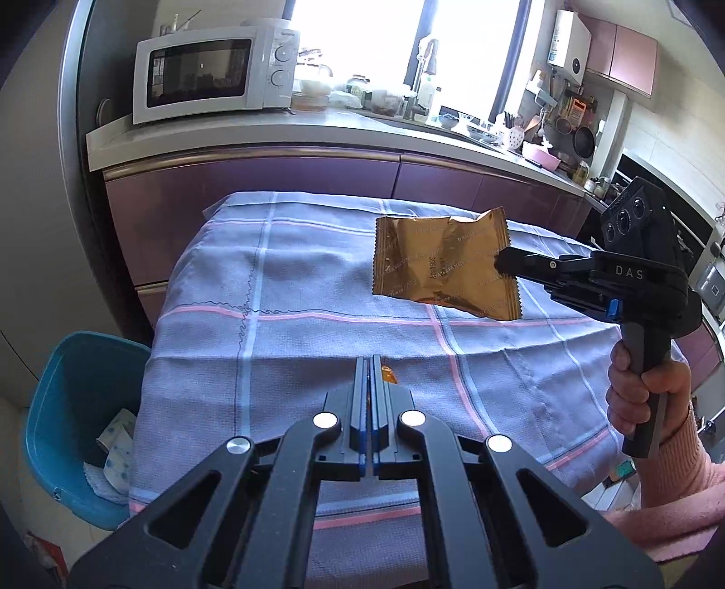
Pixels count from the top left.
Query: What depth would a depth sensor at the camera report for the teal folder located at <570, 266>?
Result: I can't spot any teal folder.
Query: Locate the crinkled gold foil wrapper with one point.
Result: <434, 267>
